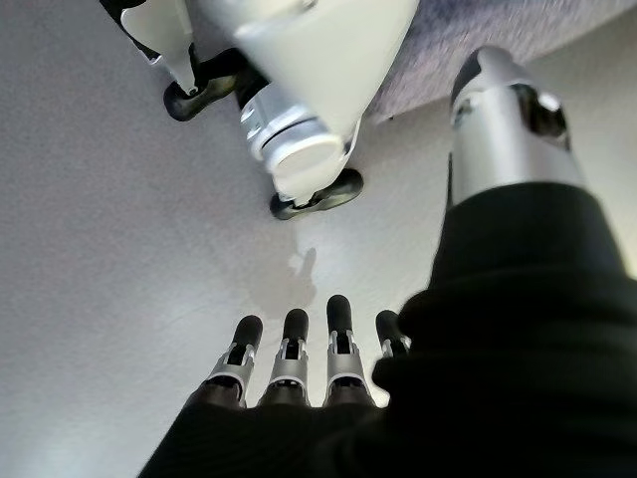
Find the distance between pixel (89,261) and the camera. Roughly 606 mm
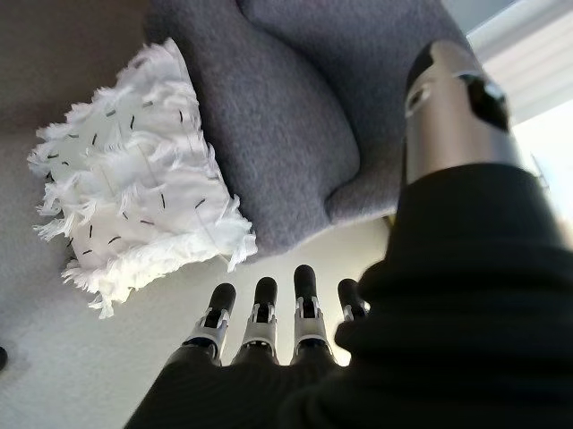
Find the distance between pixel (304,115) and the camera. Roughly 724 mm
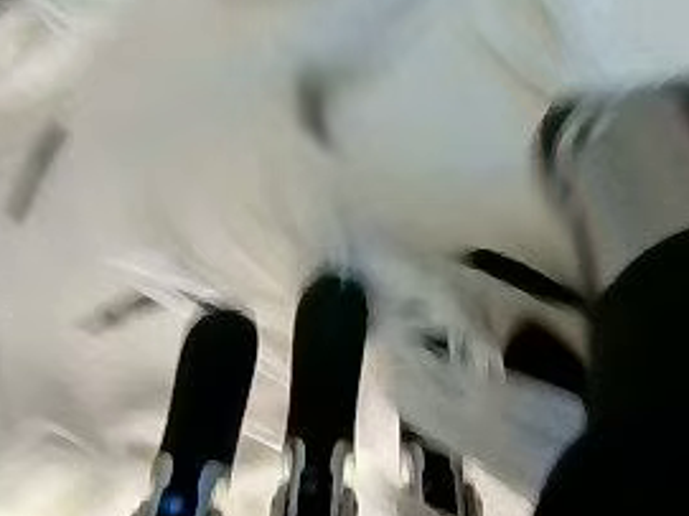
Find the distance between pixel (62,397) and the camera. Roughly 195 mm
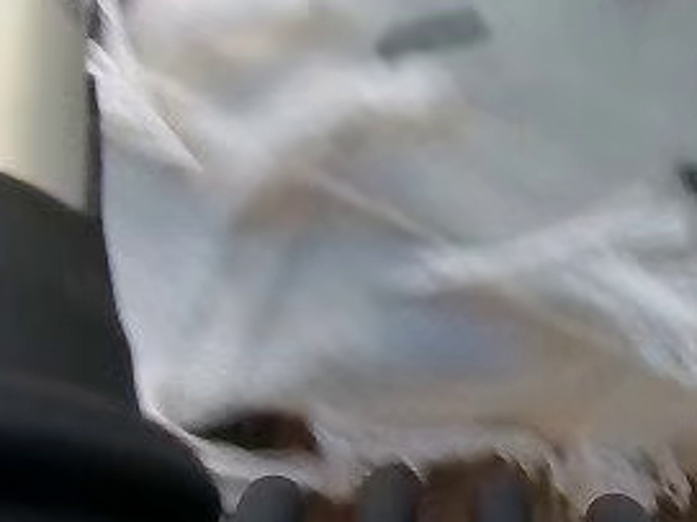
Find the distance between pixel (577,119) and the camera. Roughly 157 mm
